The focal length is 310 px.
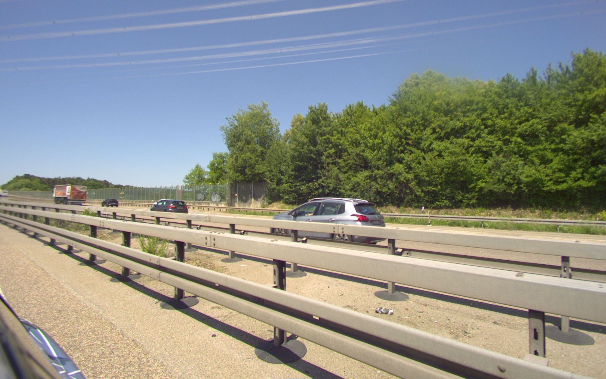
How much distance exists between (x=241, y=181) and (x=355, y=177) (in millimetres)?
15441

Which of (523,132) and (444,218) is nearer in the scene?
(444,218)

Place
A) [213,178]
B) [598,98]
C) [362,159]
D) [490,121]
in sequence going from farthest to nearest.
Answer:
[213,178], [362,159], [490,121], [598,98]

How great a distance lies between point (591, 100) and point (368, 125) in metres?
16.2

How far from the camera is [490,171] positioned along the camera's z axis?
25841mm

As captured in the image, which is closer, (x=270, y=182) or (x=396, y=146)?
(x=396, y=146)

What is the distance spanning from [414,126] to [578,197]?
13.2m

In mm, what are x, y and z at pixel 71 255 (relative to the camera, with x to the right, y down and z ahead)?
(-5721, 1640, 7929)

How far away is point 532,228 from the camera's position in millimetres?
20239

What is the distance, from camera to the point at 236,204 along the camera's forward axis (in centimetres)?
4144

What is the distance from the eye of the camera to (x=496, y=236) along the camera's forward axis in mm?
3690

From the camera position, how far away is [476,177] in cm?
2514

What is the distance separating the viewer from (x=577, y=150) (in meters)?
21.6

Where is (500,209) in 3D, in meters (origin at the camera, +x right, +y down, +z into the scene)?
(15.79, 1.59, 24.59)

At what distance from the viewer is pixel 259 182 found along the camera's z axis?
4084cm

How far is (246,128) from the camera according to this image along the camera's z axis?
139 feet

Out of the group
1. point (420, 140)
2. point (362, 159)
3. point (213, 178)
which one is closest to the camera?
point (420, 140)

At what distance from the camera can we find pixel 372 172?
104ft

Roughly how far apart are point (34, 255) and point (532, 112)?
101 feet

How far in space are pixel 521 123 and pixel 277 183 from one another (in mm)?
25225

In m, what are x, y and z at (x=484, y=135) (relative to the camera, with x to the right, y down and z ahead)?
(15.40, -4.24, 26.03)

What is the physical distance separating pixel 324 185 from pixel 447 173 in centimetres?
1209
